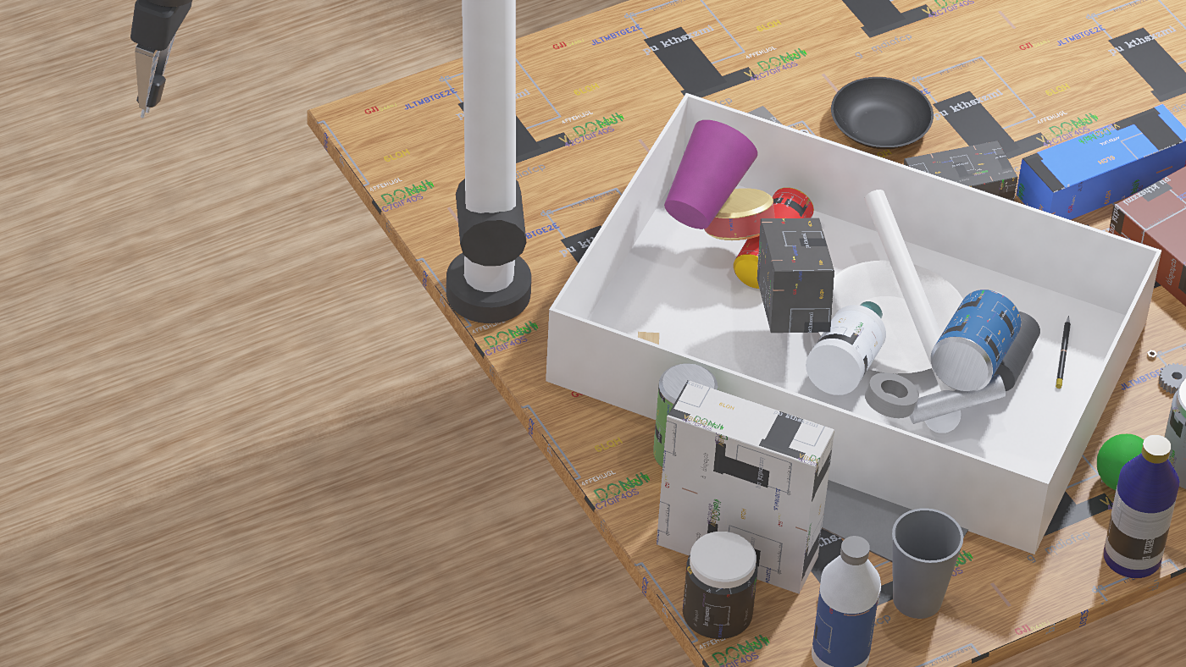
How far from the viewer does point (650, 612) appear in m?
5.257

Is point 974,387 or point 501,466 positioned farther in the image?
point 501,466

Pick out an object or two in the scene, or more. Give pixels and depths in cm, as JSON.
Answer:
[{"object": "cup", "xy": [708, 173], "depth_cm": 449.3}]

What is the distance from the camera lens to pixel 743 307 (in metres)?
4.556

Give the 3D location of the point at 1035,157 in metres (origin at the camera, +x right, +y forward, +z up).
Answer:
(0.535, 4.666, 0.213)

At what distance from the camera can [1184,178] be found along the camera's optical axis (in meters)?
4.659

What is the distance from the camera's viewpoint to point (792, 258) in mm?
4391

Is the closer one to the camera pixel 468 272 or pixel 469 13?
pixel 469 13

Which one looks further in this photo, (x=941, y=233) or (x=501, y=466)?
(x=501, y=466)

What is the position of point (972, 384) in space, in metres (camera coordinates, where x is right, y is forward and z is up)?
(0.429, 4.365, -0.058)

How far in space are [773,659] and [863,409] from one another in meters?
0.387

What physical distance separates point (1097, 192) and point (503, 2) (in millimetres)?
878

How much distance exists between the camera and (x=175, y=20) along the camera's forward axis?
13.666ft

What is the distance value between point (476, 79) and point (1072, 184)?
801 millimetres

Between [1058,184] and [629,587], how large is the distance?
0.980 metres

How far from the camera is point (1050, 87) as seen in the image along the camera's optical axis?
190.77 inches

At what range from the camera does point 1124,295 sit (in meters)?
4.553

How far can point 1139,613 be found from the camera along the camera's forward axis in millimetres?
5292
